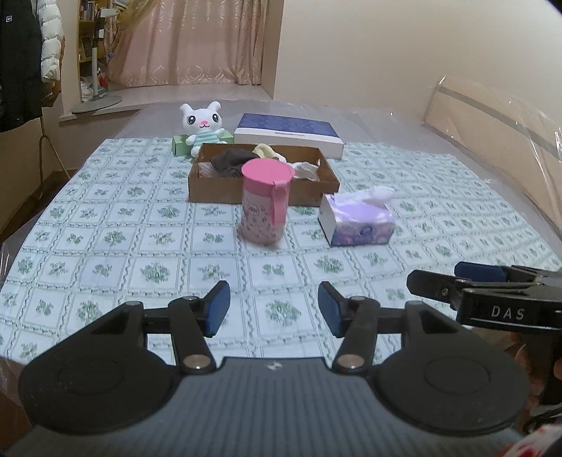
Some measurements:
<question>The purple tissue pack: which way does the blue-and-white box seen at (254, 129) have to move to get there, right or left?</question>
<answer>Right</answer>
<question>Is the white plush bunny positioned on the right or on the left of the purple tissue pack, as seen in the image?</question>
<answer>Left</answer>
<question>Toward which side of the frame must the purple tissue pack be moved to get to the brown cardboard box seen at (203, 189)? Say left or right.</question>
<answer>Left</answer>
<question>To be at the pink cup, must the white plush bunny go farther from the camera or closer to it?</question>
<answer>Closer</answer>
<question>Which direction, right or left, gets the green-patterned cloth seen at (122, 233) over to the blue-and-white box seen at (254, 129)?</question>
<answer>Right</answer>
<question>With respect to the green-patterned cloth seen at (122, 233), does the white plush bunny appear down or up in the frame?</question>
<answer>Up</answer>
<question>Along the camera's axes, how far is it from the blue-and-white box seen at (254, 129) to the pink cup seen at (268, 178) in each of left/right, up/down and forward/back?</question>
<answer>Right 2.2in; down 9.4in; back 16.2in</answer>
